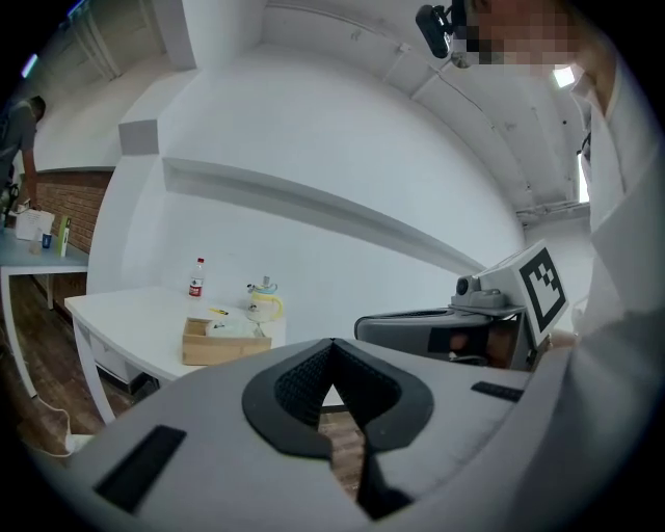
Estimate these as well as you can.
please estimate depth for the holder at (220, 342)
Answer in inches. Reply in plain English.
Roughly 12.0 inches.
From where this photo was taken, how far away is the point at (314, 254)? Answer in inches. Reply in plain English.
About 36.4 inches from the camera.
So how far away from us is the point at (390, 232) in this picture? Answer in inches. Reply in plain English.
I'd estimate 42.4 inches.
